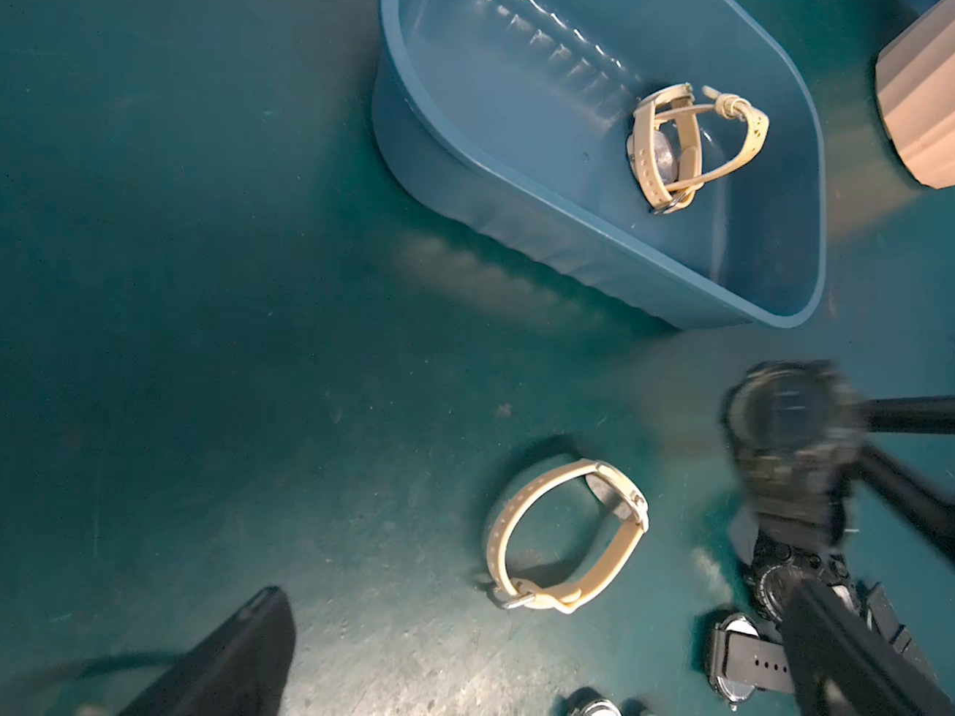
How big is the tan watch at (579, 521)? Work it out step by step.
Physical span ~ 6.8 cm
Edge pixels: (501, 600), (625, 476)
Apparent span = sqrt((625 - 501)**2 + (600 - 476)**2) = 175 px
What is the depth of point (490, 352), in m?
0.22
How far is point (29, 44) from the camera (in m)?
0.16
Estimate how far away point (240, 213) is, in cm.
18.0
